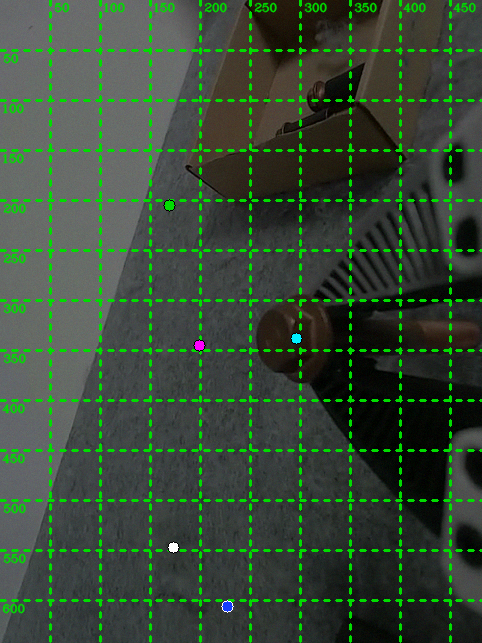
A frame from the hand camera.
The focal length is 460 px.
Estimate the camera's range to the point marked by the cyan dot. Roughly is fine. 10 centimetres.
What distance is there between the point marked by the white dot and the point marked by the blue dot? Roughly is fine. 5 centimetres.
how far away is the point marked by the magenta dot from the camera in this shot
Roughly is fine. 33 centimetres.
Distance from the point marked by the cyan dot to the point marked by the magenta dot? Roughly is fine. 23 centimetres.
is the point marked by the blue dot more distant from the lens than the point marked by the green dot Nope.
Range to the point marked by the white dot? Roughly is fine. 28 centimetres.
